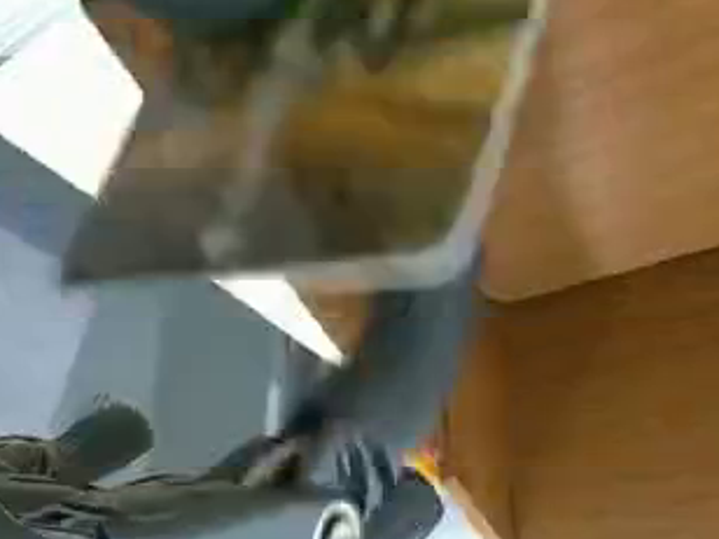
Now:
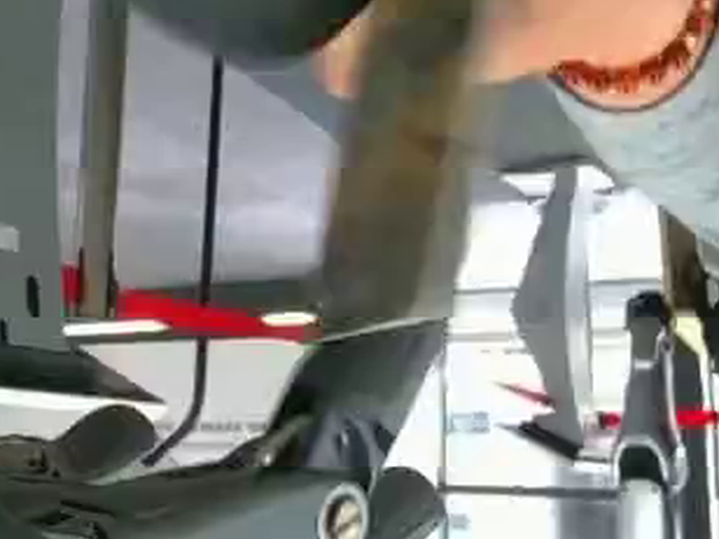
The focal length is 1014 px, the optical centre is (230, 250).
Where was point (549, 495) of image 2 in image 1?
out of view
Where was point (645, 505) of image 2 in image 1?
out of view
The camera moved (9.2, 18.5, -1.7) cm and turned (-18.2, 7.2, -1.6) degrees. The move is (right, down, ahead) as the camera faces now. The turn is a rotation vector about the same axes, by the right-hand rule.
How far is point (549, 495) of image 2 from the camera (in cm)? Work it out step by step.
In image 1: out of view, so can't triangulate
Depth by eye ≈ 583.8 cm
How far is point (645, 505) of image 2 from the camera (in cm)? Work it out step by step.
In image 1: out of view, so can't triangulate
Depth by eye ≈ 173.0 cm
